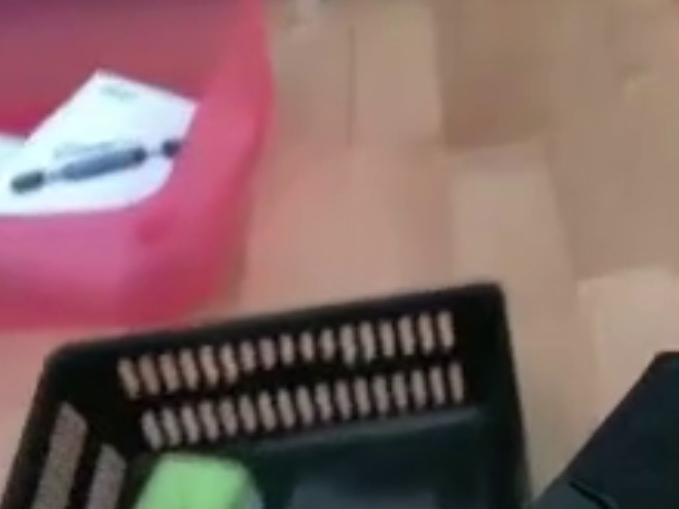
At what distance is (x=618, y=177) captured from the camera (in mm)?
448

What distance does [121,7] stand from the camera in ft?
1.777

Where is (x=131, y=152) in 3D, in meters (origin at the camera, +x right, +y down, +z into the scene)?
(-0.092, -0.048, 0.496)

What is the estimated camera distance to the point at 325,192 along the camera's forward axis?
487 millimetres

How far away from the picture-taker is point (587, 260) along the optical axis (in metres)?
0.414

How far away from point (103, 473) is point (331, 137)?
0.215 metres

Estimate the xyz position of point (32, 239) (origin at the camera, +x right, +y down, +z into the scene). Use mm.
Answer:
(-112, -6, 415)

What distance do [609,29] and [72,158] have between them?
0.930 ft

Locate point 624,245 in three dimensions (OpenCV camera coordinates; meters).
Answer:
(0.122, -0.004, 0.415)

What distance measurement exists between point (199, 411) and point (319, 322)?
0.057 m

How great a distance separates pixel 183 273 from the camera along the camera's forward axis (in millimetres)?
433

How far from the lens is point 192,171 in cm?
42.1

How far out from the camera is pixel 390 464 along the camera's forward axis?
36.1cm

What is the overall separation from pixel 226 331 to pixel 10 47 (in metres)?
0.281

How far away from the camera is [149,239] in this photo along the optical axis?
411mm

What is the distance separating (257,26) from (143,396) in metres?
0.214

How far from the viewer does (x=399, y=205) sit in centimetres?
46.8
